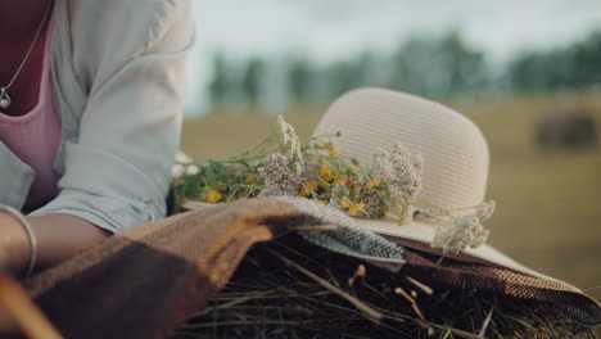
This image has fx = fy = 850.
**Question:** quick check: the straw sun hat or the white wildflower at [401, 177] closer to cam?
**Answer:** the white wildflower

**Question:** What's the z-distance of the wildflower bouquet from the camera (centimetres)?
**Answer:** 82.8 cm

